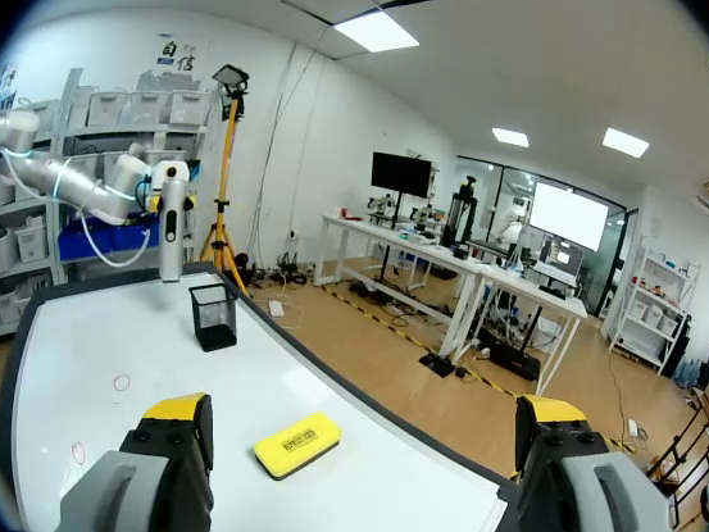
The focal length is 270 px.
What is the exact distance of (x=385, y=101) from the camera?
11.504 feet

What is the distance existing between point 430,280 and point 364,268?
101.1 cm

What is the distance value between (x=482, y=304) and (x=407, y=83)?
3.127 m

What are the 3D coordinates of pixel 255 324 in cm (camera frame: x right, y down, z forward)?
(-21.1, 12.3, 53.9)

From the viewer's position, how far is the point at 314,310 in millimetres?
2324

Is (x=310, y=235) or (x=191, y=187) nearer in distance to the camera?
(x=191, y=187)

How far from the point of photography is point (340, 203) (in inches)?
137.76

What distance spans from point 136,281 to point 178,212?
1.249ft

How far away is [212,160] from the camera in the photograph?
2.091m

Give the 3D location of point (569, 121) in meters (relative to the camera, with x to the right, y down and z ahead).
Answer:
(2.817, -2.006, 2.342)

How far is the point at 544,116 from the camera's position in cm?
258.8

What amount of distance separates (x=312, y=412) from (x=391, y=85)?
13.628 ft

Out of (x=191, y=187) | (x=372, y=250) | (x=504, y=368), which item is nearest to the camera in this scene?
(x=191, y=187)

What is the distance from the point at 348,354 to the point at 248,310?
133.7cm

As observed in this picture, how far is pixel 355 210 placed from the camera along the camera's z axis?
3.746 meters

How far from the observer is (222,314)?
42.8 centimetres

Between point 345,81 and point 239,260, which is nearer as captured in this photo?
point 239,260

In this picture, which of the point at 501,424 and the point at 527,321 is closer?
the point at 501,424

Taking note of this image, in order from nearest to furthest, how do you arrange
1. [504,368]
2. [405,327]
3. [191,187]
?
1. [191,187]
2. [504,368]
3. [405,327]

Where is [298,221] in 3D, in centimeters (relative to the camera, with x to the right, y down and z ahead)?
(-66.2, -53.0, 310.2)

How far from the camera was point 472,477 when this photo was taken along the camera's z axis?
0.826 feet

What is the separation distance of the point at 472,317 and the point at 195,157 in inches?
94.78

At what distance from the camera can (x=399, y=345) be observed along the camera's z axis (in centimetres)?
201.3
